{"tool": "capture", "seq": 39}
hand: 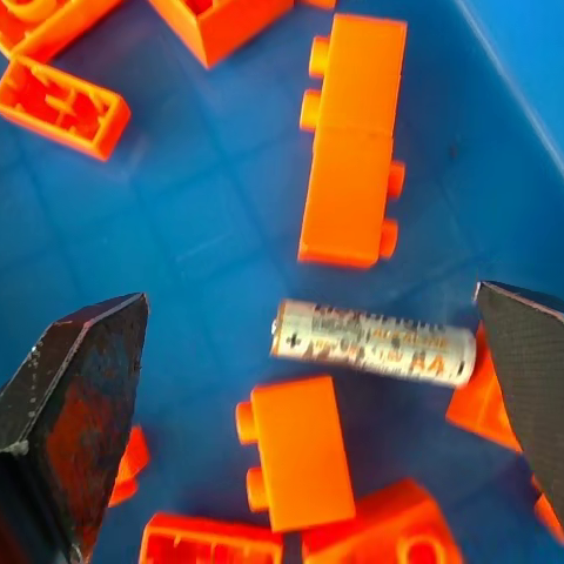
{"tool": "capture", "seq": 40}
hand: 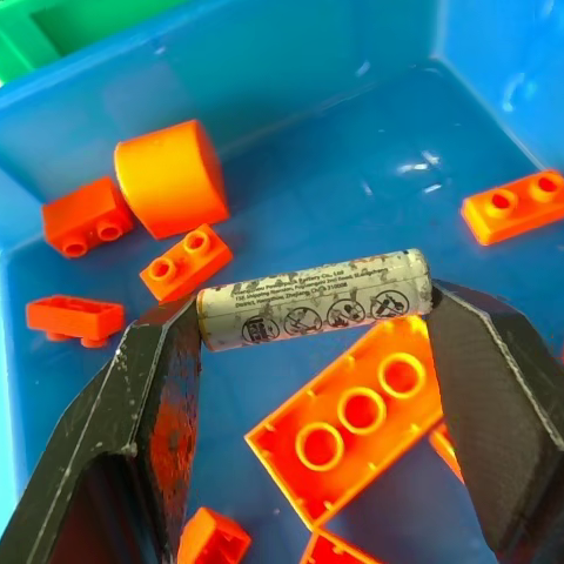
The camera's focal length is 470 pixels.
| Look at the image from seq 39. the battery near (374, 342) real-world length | 4.7 cm. |
